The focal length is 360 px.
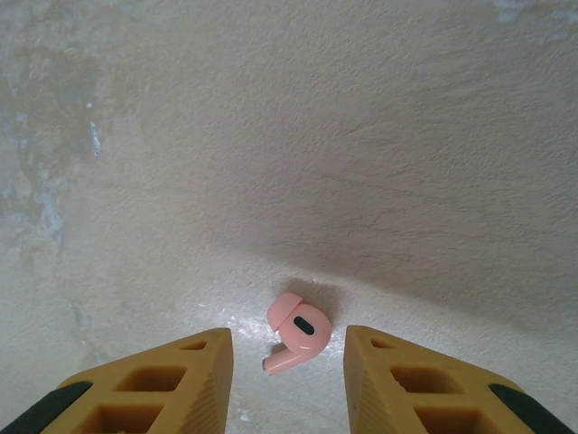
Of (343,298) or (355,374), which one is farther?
(343,298)

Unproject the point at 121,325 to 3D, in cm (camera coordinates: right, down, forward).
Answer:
(-6.9, 4.7, 14.8)

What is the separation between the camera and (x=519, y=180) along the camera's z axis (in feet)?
0.306

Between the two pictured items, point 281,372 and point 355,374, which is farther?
point 281,372

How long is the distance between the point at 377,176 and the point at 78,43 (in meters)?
0.117

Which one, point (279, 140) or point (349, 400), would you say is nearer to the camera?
point (349, 400)

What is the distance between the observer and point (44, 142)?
142 millimetres

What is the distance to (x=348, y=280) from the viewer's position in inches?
4.47

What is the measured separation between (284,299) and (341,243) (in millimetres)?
26

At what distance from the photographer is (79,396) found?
0.197 ft

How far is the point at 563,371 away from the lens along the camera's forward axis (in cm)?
9.9

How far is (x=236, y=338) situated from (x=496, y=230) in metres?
0.093

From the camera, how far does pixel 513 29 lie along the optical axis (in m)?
0.088

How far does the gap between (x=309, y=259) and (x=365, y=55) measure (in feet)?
0.207

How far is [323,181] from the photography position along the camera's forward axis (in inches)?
4.32

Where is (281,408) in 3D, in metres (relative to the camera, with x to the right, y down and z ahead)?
(-0.002, 0.071, 0.131)

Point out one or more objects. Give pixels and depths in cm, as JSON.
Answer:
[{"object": "earbud", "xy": [294, 333], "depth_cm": 10.8}]

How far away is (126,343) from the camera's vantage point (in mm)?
149
